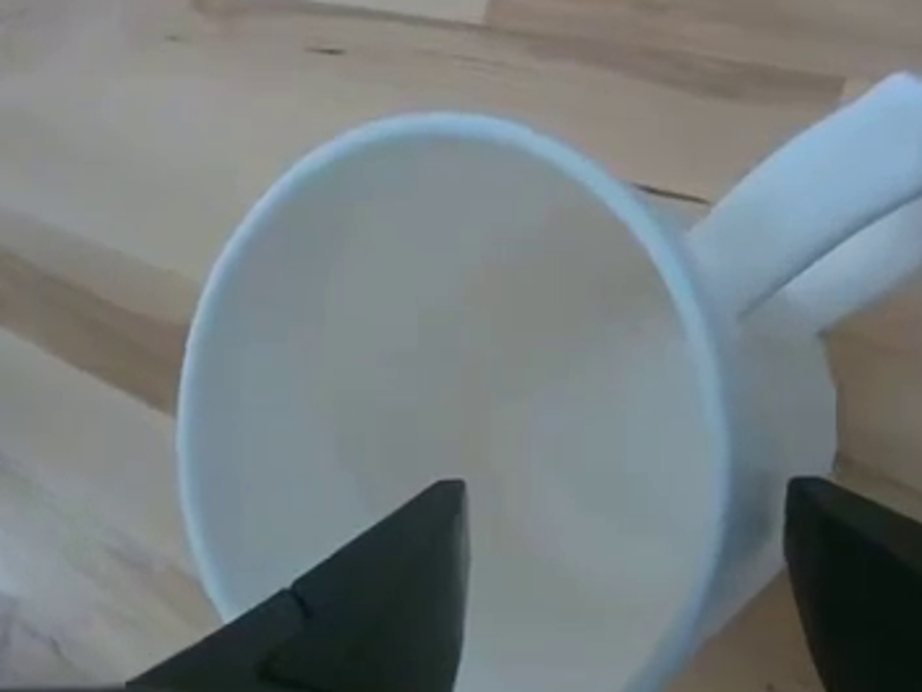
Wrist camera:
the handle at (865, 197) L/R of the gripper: right
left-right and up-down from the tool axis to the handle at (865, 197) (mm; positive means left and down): -28, -38
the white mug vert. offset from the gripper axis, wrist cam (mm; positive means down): -3
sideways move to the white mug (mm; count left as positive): 25
